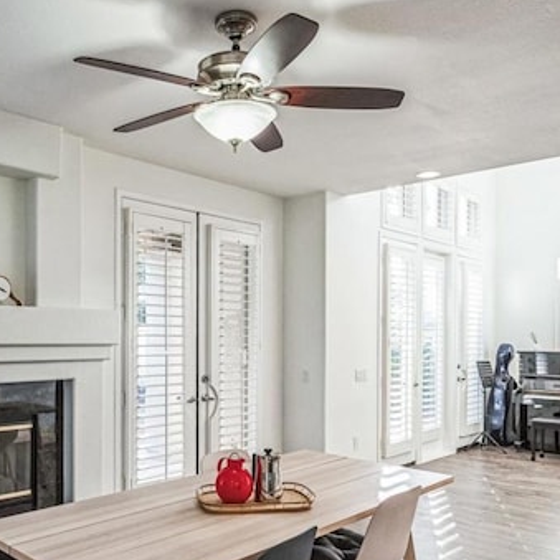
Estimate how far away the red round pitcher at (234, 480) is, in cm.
227.5
